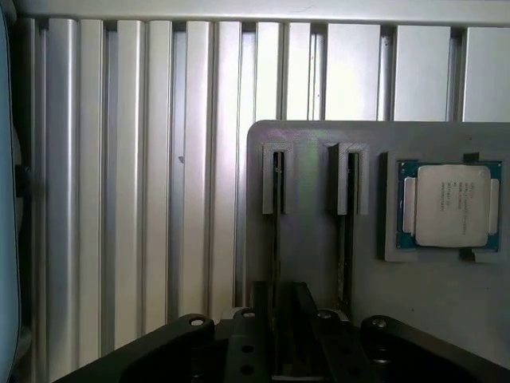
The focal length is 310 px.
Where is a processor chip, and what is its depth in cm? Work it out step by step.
Position in the image: (452, 191)
Endpoints: (451, 247), (454, 165)
Size in the image = sqrt((454 - 451)^2 + (247 - 165)^2) = 82 px
Real size: about 4.2 cm
Distance from the camera = focal length * real size / size in the image = 310 * 4.2 / 82 = 15.9 cm
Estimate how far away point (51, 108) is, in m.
0.185
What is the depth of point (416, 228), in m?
0.161
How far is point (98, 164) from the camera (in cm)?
18.5
